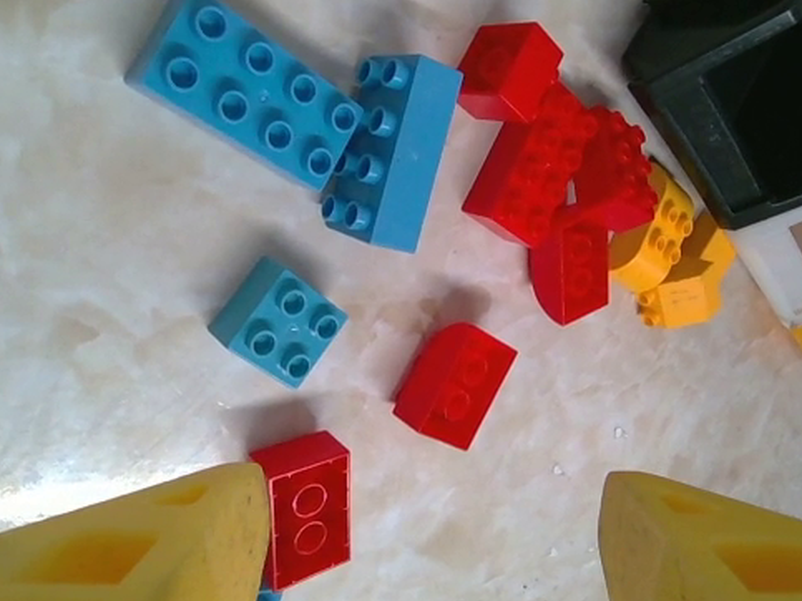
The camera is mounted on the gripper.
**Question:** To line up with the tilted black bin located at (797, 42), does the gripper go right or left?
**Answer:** right

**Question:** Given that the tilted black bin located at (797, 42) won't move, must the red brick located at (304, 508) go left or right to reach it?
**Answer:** right

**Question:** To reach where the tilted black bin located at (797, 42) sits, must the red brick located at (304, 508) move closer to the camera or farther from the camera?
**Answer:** farther

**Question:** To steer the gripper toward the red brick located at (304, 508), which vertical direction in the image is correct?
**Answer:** down

